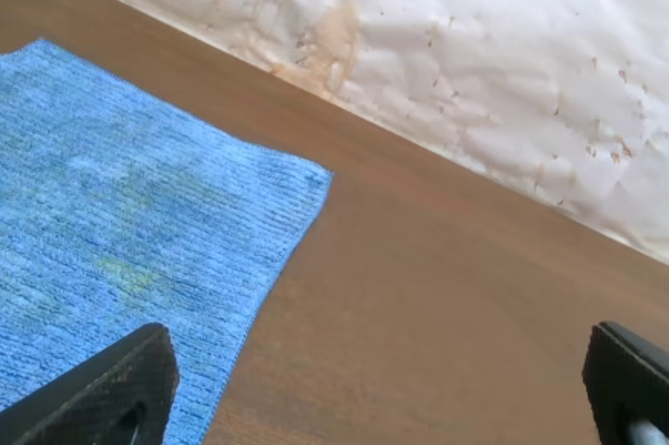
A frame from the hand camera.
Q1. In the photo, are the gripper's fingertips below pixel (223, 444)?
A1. No

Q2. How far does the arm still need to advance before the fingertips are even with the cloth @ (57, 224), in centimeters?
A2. 17.0 cm

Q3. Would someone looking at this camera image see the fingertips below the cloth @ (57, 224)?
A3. Yes

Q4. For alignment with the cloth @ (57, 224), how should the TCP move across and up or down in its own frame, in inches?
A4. Left 7.9 in, then down 3.5 in

